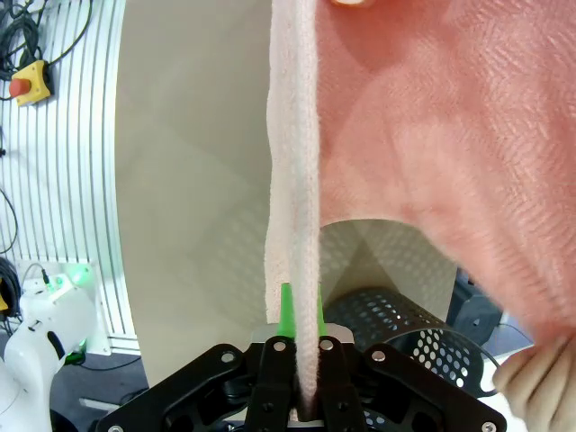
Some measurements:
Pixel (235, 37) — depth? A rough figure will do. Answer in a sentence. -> Along the camera's viewing axis, pixel (235, 37) is 43 cm out.
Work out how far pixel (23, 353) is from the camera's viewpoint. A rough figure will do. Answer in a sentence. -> Pixel (23, 353) has a depth from the camera of 39 cm.
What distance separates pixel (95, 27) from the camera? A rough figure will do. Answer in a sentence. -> From the viewpoint of this photo, pixel (95, 27) is 50 cm away.
